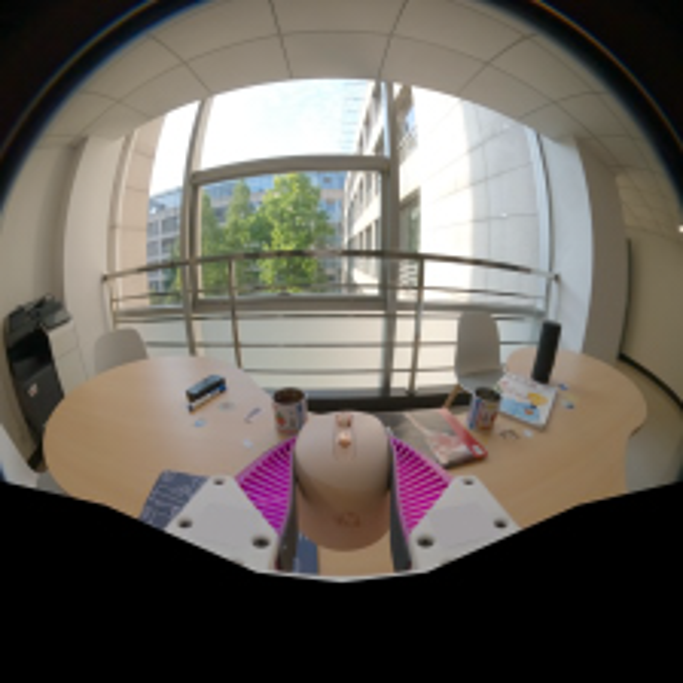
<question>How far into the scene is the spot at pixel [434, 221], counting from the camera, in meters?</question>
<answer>1.830 meters</answer>
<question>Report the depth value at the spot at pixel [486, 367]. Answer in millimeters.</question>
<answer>1508 millimeters</answer>
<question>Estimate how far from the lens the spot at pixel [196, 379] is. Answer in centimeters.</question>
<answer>77.6 centimeters</answer>
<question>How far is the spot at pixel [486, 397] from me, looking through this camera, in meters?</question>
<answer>0.528 meters</answer>
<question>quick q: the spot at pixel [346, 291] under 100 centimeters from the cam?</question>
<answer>no</answer>
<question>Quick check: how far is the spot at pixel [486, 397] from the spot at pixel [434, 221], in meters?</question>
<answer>1.719 meters</answer>
